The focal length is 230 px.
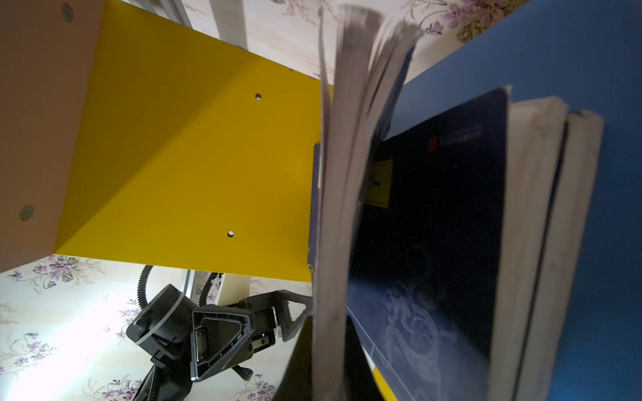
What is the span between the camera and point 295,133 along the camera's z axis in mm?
233

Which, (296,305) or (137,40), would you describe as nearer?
(137,40)

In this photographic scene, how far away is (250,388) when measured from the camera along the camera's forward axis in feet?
2.370

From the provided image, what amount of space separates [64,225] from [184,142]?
0.109 m

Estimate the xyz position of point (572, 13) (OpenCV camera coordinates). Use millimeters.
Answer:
(107, -75, 97)

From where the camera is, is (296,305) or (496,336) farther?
(296,305)

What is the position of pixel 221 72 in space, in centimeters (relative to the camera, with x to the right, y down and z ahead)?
(-9.7, -11.0, 20.9)

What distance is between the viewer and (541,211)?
0.072 meters

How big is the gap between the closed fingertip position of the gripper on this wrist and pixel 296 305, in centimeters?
27.1

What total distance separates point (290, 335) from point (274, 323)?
1.22 inches

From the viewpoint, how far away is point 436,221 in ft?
0.331

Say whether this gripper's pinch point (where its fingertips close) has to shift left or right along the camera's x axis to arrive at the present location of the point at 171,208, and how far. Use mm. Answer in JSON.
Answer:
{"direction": "left", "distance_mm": 138}

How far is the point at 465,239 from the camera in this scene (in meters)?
0.087

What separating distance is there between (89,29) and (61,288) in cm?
71.3

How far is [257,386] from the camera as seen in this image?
2.388 feet

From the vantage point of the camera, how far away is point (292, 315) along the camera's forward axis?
33.9cm

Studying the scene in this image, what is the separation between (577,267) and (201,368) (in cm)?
30.2

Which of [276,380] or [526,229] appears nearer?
[526,229]

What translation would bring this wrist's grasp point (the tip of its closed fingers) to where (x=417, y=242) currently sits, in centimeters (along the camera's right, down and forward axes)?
(4.7, -3.0, 1.7)

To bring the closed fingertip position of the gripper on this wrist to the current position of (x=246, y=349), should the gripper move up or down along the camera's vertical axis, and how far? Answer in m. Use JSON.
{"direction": "down", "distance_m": 0.125}

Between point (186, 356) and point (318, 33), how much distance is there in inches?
18.16

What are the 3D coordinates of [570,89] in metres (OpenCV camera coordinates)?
(0.101, -0.042, 0.093)

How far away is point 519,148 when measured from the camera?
7.3cm

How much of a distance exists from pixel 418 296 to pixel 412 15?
0.810 feet

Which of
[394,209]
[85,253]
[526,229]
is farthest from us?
[85,253]

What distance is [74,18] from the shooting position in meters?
0.158

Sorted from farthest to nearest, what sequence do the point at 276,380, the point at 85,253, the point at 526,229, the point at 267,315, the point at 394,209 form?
the point at 276,380 > the point at 267,315 > the point at 85,253 > the point at 394,209 > the point at 526,229
